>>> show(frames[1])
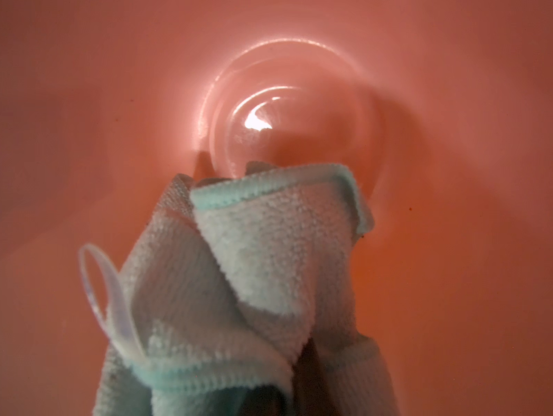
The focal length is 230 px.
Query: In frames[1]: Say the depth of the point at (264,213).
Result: roughly 2.8 inches
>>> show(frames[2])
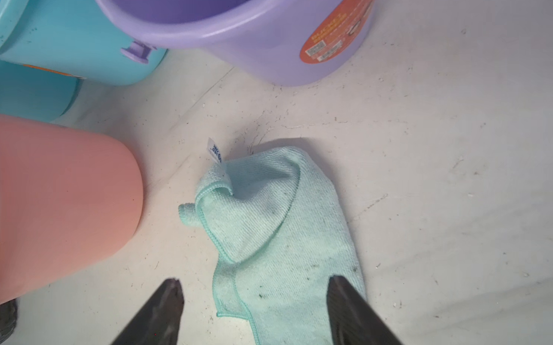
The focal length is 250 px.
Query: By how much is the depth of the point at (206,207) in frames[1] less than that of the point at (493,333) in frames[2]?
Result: 6.2 inches
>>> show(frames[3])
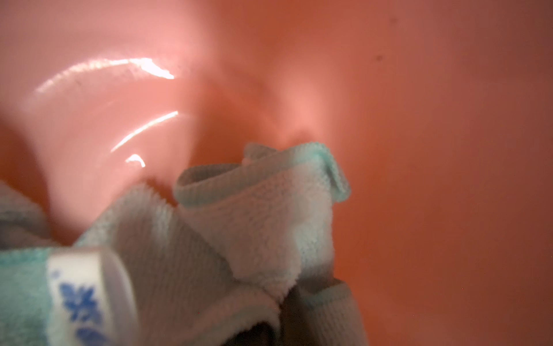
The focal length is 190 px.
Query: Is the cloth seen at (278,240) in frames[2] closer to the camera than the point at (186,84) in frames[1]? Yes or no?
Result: no
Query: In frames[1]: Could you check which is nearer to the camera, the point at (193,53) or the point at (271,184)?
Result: the point at (271,184)
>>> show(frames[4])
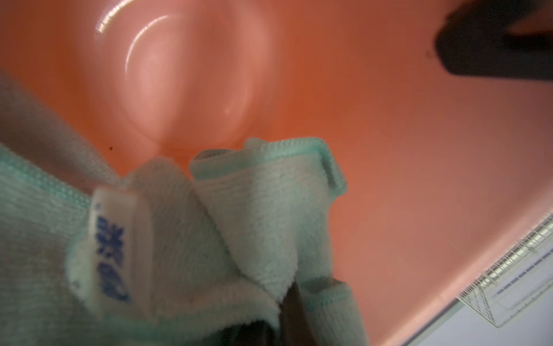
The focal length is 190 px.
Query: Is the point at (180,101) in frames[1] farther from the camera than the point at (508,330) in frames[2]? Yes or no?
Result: no
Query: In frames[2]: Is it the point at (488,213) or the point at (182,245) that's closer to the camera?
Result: the point at (488,213)
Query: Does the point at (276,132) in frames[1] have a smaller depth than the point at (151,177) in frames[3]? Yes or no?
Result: no
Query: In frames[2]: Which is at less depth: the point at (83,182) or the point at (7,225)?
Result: the point at (7,225)
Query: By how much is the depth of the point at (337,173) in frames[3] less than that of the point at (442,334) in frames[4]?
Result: 15.6 inches
